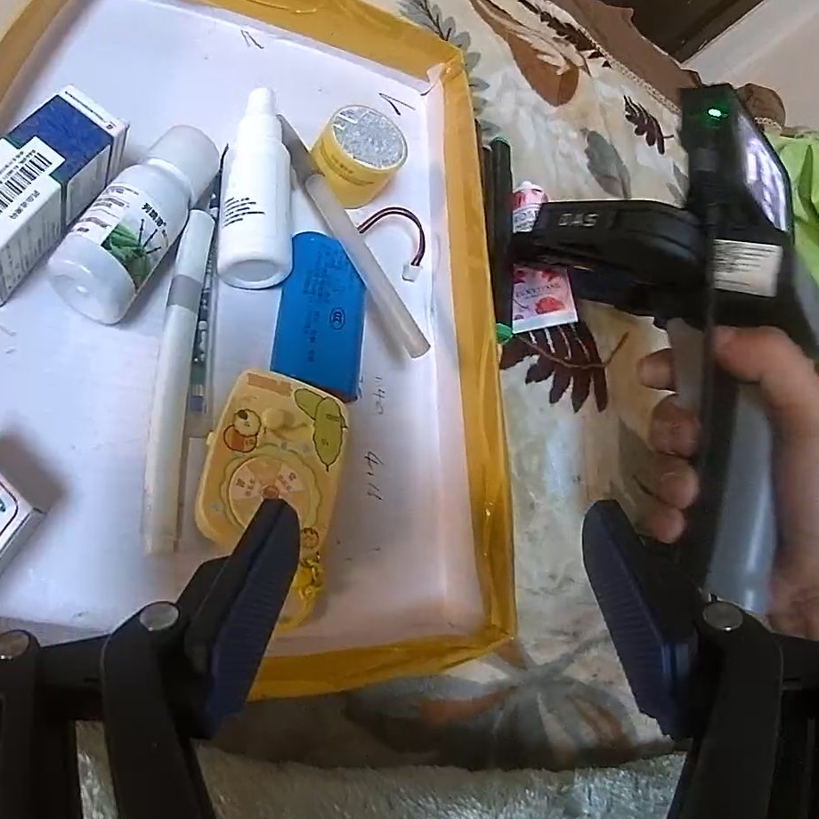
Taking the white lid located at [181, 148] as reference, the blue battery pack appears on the right side in the photo.
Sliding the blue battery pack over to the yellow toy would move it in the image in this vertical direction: down.
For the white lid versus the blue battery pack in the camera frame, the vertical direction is up.
